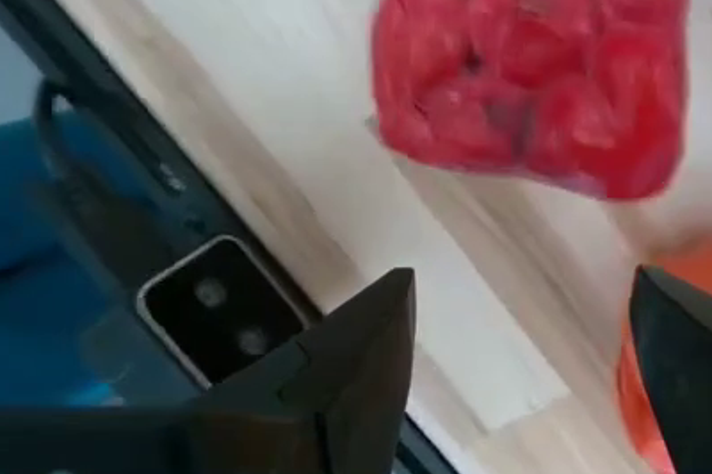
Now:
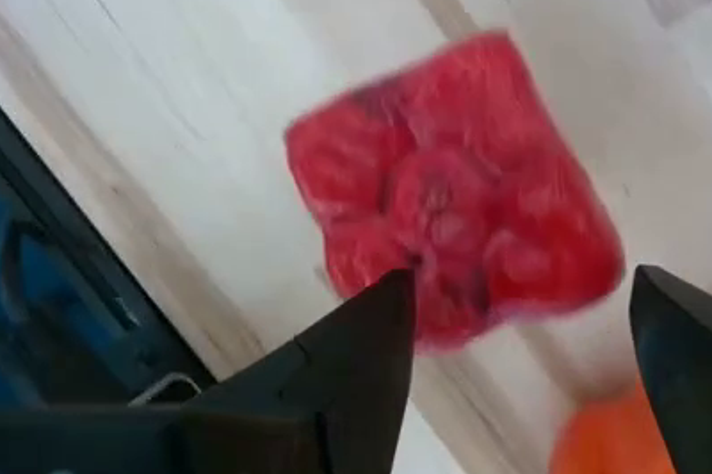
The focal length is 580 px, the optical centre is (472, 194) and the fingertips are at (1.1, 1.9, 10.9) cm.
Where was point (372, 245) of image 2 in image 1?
[439, 25]
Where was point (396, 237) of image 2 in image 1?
[467, 29]
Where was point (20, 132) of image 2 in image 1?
out of view
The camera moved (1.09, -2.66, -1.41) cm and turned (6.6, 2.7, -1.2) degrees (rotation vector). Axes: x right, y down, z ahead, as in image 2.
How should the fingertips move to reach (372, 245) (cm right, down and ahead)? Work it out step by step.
In image 1: (439, 25)
Lens distortion: small
Without the rotation = (439, 25) rotated by (-6.6, -2.7, 1.2) degrees = (415, 94)
Shift in y = 94 - 245 = -151 px
Pixels from centre = 94 - 194 = -100 px
Depth = (focal length * move down - pixels from centre * move ahead) / shift = (580 * (-2.66) - (-100) * (-1.41)) / (-151) = (-1542.8 - 141) / (-151) = -1683.8 / (-151) = 11.2 cm
Right of the camera = (x - centre x) * depth / focal length = (372 - 472) * 11.2 / 580 = -1.9 cm
Down from the camera = (y - centre y) * depth / focal length = (245 - 194) * 11.2 / 580 = 1.0 cm
From the fingertips = (right, down, depth) - fingertips = (-1.9, 1.0, 11.2) - (1.1, 1.9, 10.9) = (-3.0, -0.9, 0.3) cm
Would the fingertips close on that exact spot? maybe
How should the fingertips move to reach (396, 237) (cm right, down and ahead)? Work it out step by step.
In image 1: (467, 29)
Lens distortion: small
Without the rotation = (467, 29) rotated by (-6.6, -2.7, 1.2) degrees = (443, 99)
Shift in y = 99 - 237 = -138 px
Pixels from centre = 99 - 194 = -95 px
Depth = (focal length * move down - pixels from centre * move ahead) / shift = (580 * (-2.66) - (-95) * (-1.41)) / (-138) = (-1542.8 - 133.95) / (-138) = -1676.75 / (-138) = 12.2 cm
Right of the camera = (x - centre x) * depth / focal length = (396 - 472) * 12.2 / 580 = -1.6 cm
Down from the camera = (y - centre y) * depth / focal length = (237 - 194) * 12.2 / 580 = 0.9 cm
From the fingertips = (right, down, depth) - fingertips = (-1.6, 0.9, 12.2) - (1.1, 1.9, 10.9) = (-2.7, -1.0, 1.3) cm
Would the fingertips close on that exact spot? maybe
